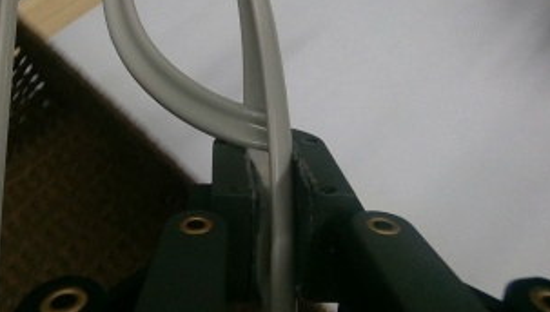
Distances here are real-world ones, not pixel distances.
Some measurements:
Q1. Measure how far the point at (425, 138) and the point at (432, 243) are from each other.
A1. Around 10.0 cm

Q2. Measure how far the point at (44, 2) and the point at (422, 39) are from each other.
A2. Around 43.6 cm

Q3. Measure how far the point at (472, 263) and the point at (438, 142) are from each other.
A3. Around 11.1 cm

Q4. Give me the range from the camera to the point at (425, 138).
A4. Around 38.9 cm

